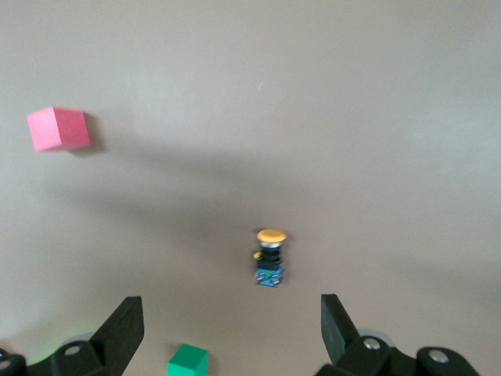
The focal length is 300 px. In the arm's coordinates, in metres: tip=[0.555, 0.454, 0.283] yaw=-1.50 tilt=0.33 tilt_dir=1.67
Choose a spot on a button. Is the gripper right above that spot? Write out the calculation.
Button: at (270, 258)
Spot straight below the gripper: (308, 206)
Gap right in the picture ≈ -0.049 m
Gap up in the picture ≈ -0.071 m
Picture right, in the arm's axes = (cos(yaw), sin(yaw)) = (cos(-1.50), sin(-1.50)) = (0.071, -0.997)
Picture up, in the arm's axes = (-sin(yaw), cos(yaw)) = (0.997, 0.071)
Move = gap right * picture right + gap up * picture up = -0.049 * (0.071, -0.997) + (-0.071) * (0.997, 0.071) = (-0.074, 0.044) m
Target = tip + move = (0.555, 0.454) + (-0.074, 0.044) = (0.481, 0.498) m
Distance to move = sqrt((-0.074)^2 + 0.044^2) = 0.086 m
Lined up (within 0.02 m)? 0.086 >= 0.02, so no
